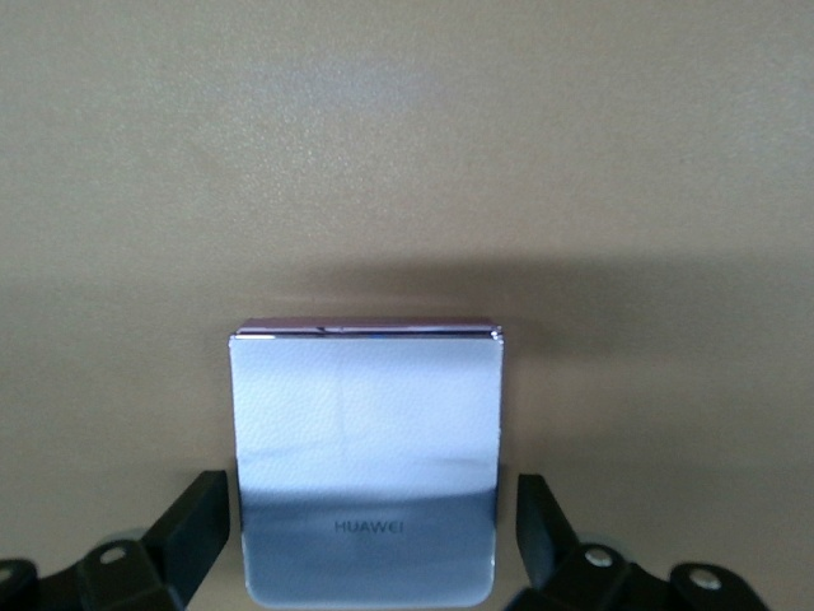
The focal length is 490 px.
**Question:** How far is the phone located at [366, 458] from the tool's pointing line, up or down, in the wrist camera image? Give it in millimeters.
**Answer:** 23 mm up relative to the gripper axis.

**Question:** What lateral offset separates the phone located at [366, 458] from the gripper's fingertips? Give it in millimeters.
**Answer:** About 1 mm to the left.

